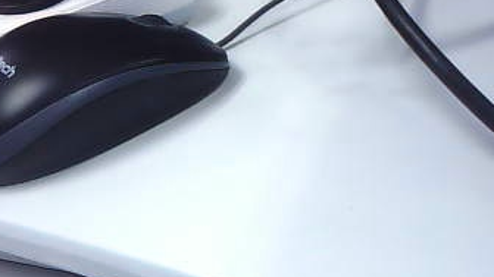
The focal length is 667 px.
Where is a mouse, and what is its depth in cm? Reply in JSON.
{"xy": [77, 97], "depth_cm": 22.7}
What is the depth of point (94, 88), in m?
0.23
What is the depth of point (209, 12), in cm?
31.9
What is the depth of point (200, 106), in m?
0.26
